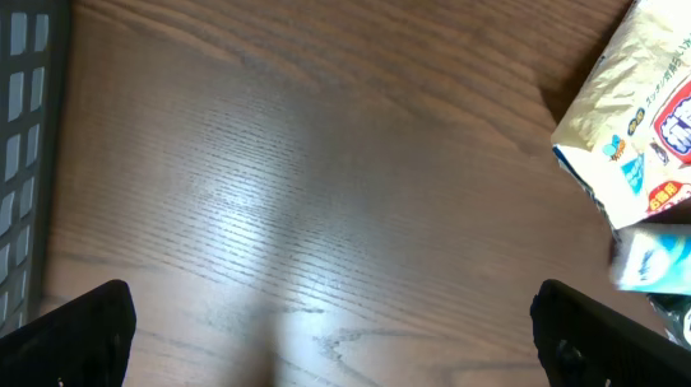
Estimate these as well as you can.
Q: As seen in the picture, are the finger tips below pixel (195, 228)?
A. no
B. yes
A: B. yes
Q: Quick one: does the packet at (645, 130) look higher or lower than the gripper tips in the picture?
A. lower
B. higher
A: B. higher
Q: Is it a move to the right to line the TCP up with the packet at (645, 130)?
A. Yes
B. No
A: A. Yes
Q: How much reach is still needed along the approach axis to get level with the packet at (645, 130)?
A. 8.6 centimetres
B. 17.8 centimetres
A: B. 17.8 centimetres
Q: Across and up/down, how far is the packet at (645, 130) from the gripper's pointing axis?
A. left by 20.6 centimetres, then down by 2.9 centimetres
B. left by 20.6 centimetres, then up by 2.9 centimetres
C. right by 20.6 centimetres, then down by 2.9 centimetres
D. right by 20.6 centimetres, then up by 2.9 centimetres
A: C. right by 20.6 centimetres, then down by 2.9 centimetres
